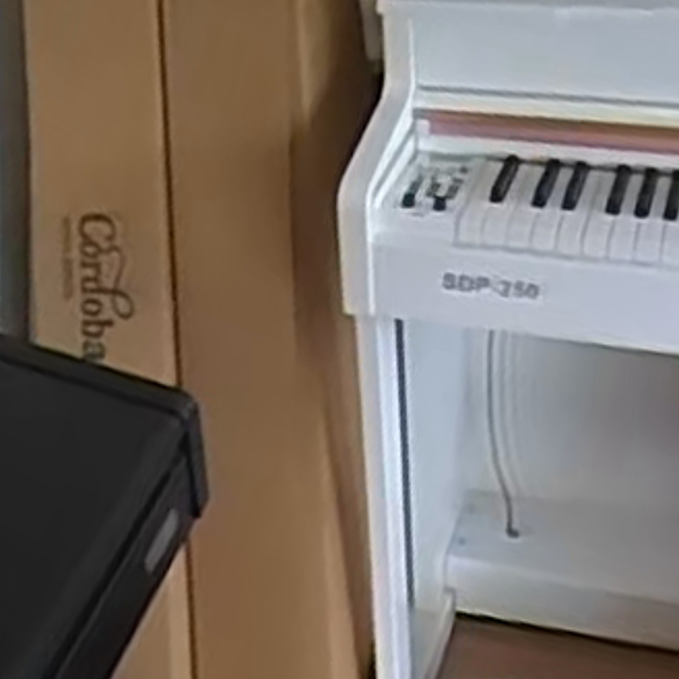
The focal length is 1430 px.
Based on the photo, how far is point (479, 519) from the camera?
1.91 metres

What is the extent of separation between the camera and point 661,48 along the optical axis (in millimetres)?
1368

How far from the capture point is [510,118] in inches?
55.57

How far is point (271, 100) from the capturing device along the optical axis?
153.9cm

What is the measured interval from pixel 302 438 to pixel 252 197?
28.0cm

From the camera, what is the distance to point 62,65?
1.53 m

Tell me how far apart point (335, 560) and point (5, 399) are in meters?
0.68

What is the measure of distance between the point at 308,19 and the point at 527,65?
0.26 meters

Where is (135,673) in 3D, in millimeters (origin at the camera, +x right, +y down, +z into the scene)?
(-238, 386, 1692)

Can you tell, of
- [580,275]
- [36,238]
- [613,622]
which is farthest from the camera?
[613,622]

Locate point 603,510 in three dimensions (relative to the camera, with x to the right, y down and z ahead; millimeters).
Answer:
(338, 217, 1857)

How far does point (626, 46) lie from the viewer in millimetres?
1369

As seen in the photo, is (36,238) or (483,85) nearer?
(483,85)

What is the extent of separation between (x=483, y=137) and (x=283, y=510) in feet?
1.67

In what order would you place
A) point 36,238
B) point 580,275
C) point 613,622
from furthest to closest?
point 613,622 > point 36,238 > point 580,275

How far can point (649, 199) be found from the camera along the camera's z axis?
4.579ft

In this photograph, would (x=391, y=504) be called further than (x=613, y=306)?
Yes

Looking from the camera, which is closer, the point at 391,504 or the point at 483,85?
the point at 483,85

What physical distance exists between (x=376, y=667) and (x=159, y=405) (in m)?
0.72

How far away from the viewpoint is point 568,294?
51.89 inches

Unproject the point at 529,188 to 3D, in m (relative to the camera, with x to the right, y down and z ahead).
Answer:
(0.189, -0.150, 1.415)

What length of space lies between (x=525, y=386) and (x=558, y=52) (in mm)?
493

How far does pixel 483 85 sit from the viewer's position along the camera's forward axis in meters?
1.41
